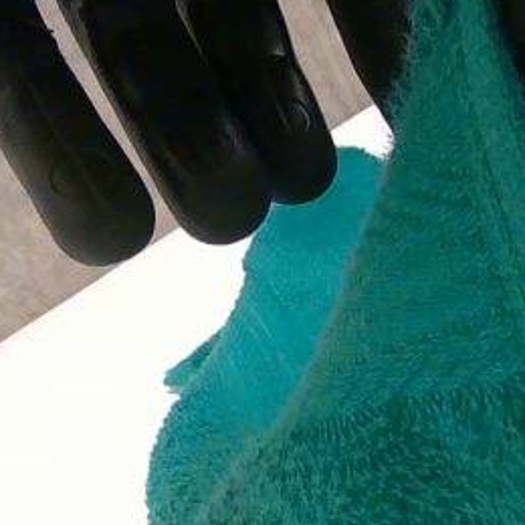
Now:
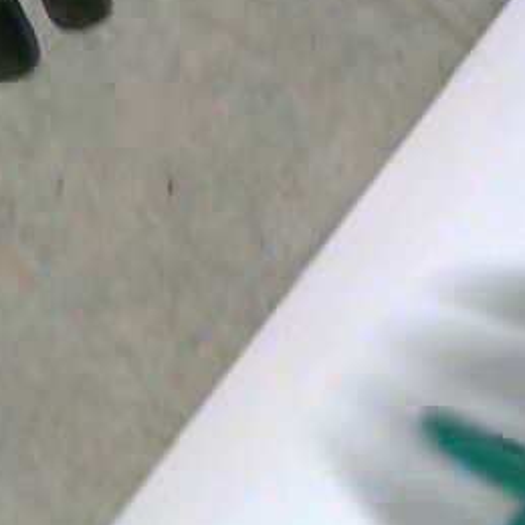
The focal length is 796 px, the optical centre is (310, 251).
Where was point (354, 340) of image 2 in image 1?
[182, 284]
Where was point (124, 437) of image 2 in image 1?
[3, 301]
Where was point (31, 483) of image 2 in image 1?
out of view
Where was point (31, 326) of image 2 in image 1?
out of view
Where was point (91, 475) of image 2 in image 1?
out of view
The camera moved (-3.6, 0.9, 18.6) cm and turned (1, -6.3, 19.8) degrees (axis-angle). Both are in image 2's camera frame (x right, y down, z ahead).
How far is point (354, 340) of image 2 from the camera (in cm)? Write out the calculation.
Same point in image 1: (182, 284)
Lens distortion: small
Corrected for the turn = (182, 284) rotated by (-1, 6.3, -19.8) degrees = (290, 323)
Shift in x = 290 − 354 = -64 px
Pixels from centre = 290 − 310 = -20 px
Depth = (focal length × move right − pixels from centre × move ahead) / shift = (796 × (-3.6) − (-20) × 18.6) / (-64) = (-2865.6 − (-372)) / (-64) = -2493.6 / (-64) = 39.0 cm
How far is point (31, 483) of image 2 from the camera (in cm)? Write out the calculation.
Same point in image 1: out of view, so can't triangulate
Depth ≈ 48.2 cm
